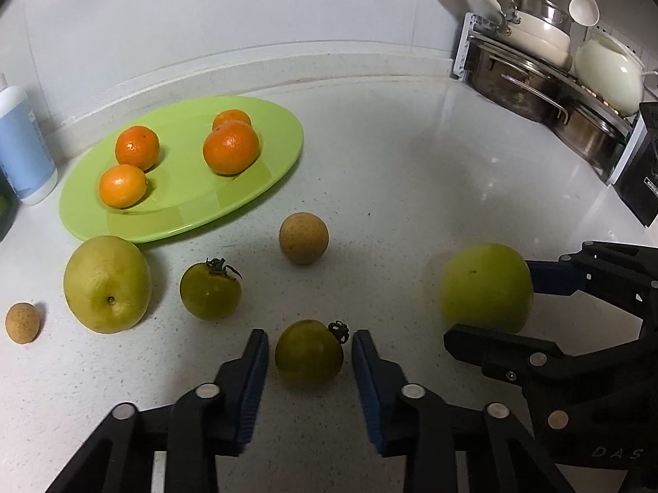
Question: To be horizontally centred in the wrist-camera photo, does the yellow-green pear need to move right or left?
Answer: right

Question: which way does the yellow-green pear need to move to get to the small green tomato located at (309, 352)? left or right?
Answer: right

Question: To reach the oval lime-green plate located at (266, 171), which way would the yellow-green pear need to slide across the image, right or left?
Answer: right

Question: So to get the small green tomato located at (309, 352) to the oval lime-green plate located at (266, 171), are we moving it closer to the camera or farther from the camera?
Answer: farther

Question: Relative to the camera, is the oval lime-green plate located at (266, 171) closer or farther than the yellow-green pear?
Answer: farther

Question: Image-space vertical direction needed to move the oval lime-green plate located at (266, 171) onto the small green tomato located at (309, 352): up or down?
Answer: down

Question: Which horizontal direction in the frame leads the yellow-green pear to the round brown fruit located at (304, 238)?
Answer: right

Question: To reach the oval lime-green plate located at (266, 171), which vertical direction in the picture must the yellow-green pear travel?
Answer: up

